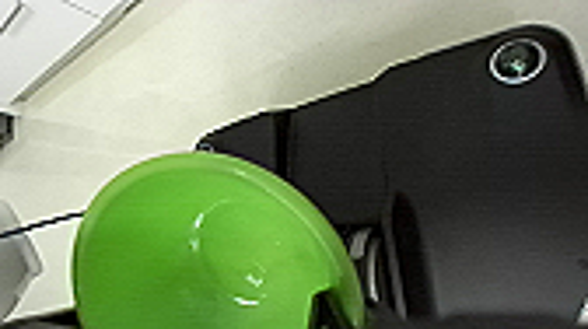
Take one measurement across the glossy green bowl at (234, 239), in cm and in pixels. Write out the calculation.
Actual size ≈ 11.8 cm
Opposite edges: (78, 239), (341, 239)
Size in the image = 341 - 78 = 263 px
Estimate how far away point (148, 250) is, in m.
0.15
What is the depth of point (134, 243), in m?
0.15
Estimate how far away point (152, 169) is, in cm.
13.6
